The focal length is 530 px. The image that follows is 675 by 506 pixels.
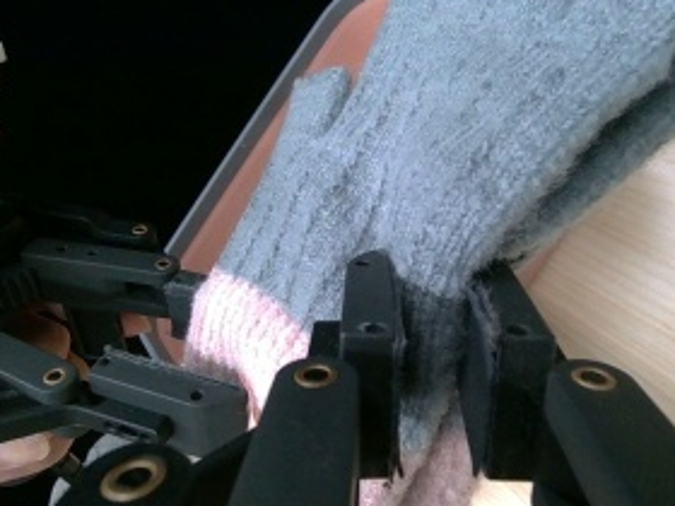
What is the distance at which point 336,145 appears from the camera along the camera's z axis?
14.2 centimetres

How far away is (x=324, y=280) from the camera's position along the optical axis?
0.121 m

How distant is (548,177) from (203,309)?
0.106m

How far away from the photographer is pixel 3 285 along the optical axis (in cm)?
17.2

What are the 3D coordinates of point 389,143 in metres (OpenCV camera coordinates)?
(0.013, -0.026, 0.125)

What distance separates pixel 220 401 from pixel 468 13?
0.110 metres

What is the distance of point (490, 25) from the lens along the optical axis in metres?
0.109

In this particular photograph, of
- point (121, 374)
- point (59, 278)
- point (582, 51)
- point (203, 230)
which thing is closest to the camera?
point (582, 51)

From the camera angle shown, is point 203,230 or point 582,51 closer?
point 582,51

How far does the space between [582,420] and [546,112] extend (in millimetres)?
54

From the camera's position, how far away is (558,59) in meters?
0.090

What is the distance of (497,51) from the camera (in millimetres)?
103

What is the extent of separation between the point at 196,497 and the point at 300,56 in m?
0.324

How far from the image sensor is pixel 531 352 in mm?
72

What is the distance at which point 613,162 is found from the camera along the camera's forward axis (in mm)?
93

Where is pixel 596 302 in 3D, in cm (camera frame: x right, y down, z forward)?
(12.9, 2.5, 25.2)

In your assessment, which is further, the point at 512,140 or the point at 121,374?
the point at 121,374

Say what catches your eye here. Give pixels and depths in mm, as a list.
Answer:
- fabric (488,119): 96 mm
